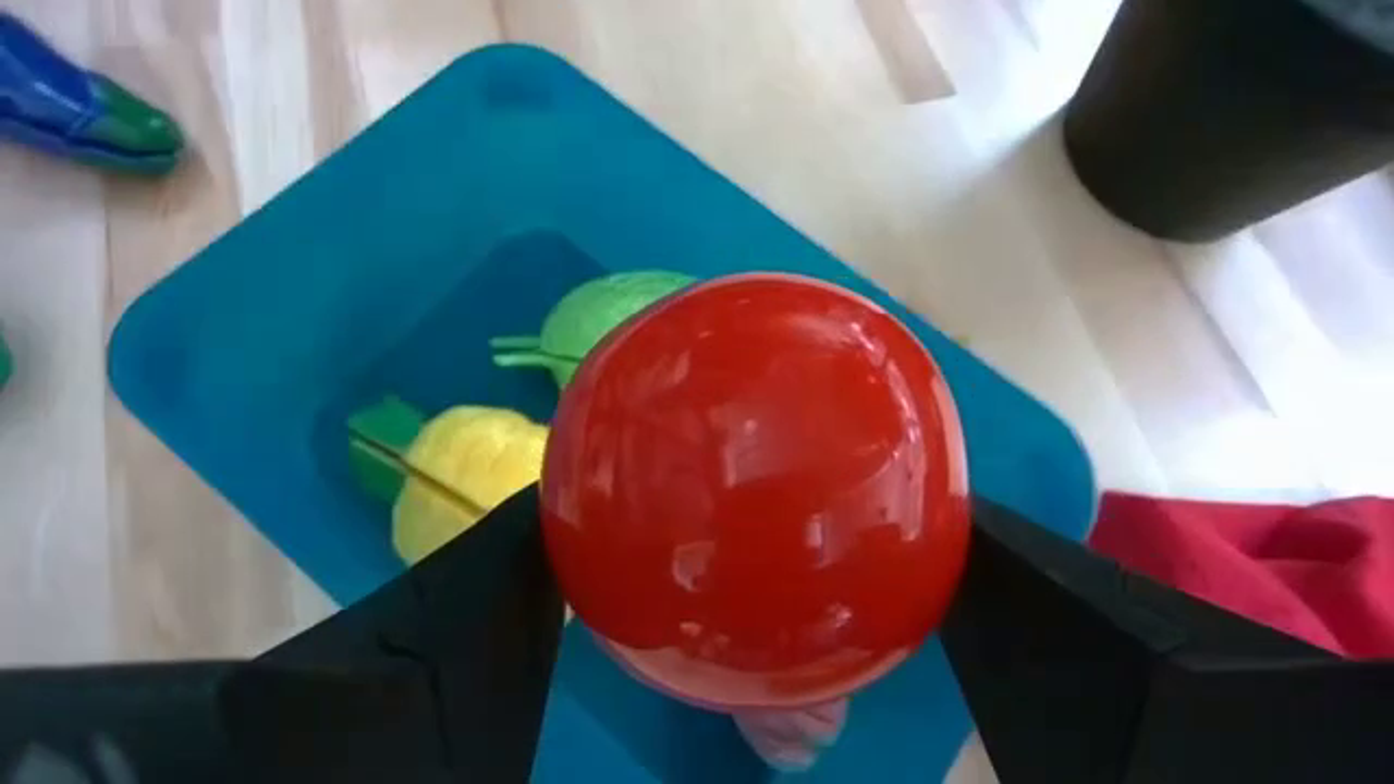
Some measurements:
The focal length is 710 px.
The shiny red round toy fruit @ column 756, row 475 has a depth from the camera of 75mm.
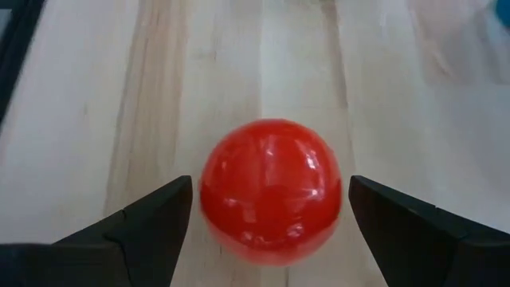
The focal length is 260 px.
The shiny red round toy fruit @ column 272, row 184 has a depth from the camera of 86mm.
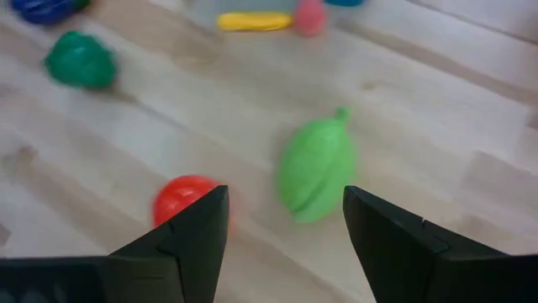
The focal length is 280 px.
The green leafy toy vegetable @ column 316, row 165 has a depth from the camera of 166mm.
